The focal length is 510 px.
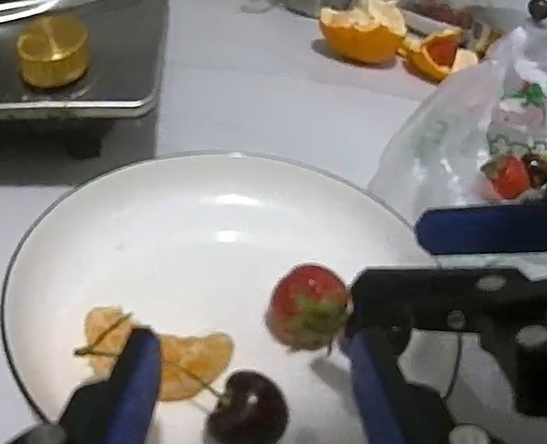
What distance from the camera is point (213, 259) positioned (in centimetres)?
24.2

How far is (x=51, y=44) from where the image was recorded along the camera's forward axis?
0.739 feet

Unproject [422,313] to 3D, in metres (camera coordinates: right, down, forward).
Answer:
(0.041, 0.025, 0.132)

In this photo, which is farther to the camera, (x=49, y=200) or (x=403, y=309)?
(x=49, y=200)

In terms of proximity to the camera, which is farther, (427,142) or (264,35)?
(264,35)

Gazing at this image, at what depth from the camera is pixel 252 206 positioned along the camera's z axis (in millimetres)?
262

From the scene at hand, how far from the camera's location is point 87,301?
0.675 feet

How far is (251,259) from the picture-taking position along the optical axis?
24.6 cm

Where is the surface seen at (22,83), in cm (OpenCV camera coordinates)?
(-13.3, -7.4, 23.9)

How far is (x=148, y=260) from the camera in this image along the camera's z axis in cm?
23.4

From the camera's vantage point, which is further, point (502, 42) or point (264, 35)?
point (264, 35)

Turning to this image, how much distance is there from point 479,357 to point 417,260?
0.056 metres

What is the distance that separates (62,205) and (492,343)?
0.185m

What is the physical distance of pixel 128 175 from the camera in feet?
0.799

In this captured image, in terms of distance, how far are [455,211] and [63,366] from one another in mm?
157

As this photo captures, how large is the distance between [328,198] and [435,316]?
0.134 metres

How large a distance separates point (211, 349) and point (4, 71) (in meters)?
0.193

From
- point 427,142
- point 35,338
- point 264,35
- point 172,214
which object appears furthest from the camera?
point 264,35

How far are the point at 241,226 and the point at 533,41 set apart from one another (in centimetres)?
26.9

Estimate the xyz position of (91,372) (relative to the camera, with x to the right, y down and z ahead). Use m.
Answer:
(-0.068, 0.057, 0.175)

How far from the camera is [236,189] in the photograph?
10.34 inches

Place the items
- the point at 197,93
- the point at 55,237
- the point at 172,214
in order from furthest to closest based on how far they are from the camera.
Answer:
the point at 197,93 > the point at 172,214 > the point at 55,237

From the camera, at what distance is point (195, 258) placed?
0.792 feet
